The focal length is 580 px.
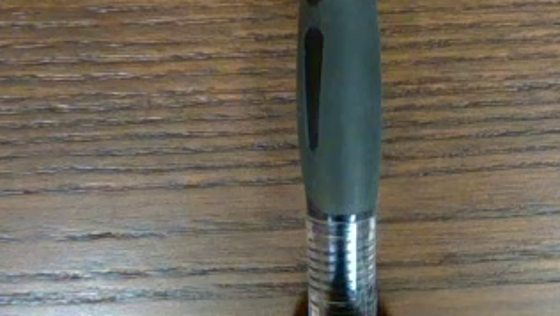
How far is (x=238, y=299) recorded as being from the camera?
98 mm

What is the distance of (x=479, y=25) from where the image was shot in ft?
0.267

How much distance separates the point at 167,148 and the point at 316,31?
3.2 cm

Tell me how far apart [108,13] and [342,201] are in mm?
45

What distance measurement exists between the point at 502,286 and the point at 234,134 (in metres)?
0.050

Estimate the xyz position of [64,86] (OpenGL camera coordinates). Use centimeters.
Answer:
(-3.3, 1.1, -9.3)

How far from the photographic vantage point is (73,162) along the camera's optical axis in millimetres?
96

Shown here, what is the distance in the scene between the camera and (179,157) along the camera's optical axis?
9.3cm

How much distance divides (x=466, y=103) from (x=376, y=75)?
0.017 meters

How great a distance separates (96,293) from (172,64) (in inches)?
1.64

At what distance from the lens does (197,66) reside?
0.089 metres

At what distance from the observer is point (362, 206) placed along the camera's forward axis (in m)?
0.080

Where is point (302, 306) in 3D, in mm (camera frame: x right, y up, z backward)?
(4, -25, -97)

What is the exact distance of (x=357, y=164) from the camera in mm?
78

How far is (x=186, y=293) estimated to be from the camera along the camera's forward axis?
9.9 cm

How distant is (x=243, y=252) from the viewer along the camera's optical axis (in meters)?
0.096

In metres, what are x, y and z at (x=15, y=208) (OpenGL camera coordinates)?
(-0.043, -0.008, -0.100)

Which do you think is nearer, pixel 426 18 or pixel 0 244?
pixel 426 18

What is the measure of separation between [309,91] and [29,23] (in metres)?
0.045
